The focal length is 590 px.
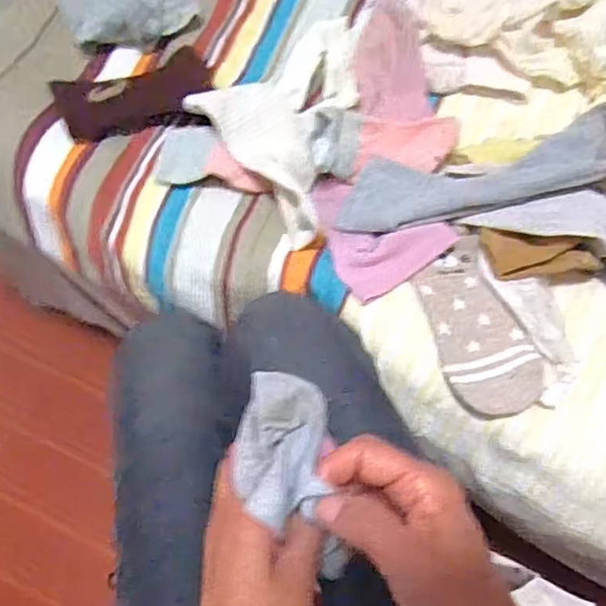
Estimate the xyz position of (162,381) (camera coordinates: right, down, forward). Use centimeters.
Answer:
(-11.4, 6.7, 47.2)

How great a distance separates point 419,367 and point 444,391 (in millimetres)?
27

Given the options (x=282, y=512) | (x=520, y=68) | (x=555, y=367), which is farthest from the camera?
(x=520, y=68)

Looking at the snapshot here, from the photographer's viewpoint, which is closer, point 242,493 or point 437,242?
point 242,493

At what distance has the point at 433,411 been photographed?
474 millimetres

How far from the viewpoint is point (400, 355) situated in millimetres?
472

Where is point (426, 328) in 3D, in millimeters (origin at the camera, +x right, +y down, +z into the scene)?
(98, 25, 477)

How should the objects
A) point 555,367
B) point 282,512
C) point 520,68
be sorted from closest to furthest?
point 282,512, point 555,367, point 520,68

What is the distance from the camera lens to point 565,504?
0.459m

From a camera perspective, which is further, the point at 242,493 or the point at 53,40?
the point at 53,40

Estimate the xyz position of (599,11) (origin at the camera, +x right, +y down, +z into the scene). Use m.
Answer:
(0.234, -0.223, 0.524)

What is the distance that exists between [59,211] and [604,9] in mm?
470

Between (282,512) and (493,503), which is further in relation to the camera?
(493,503)

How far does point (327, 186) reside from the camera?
0.527m

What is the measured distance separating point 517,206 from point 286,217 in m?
0.178

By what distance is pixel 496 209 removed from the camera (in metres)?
0.486

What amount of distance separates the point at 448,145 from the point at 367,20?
0.132 metres

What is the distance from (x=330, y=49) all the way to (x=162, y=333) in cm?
28.3

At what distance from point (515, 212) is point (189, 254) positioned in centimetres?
26.2

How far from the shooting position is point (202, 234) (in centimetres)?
51.0

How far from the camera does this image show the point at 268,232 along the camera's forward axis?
1.657 feet

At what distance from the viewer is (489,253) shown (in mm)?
487

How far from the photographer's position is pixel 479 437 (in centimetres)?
46.6
